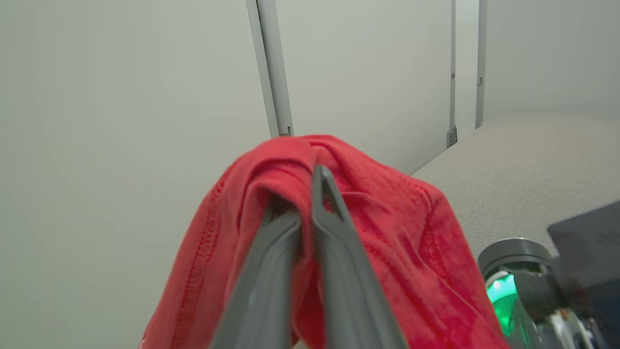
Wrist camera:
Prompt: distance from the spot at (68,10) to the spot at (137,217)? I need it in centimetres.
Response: A straight line from the spot at (68,10) to the spot at (137,217) would be 33.3 cm long.

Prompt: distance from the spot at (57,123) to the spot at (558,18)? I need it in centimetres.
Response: A straight line from the spot at (57,123) to the spot at (558,18) would be 154.3 cm long.

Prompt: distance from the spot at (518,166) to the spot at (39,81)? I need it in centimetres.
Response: A straight line from the spot at (518,166) to the spot at (39,81) would be 87.5 cm long.

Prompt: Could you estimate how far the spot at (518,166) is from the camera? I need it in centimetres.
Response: The estimated depth of the spot at (518,166) from the camera is 65.3 cm.

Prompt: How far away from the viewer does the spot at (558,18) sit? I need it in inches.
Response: From where the picture was taken, the spot at (558,18) is about 42.0 in away.

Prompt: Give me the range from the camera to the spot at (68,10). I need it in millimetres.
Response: The spot at (68,10) is at a depth of 401 mm.

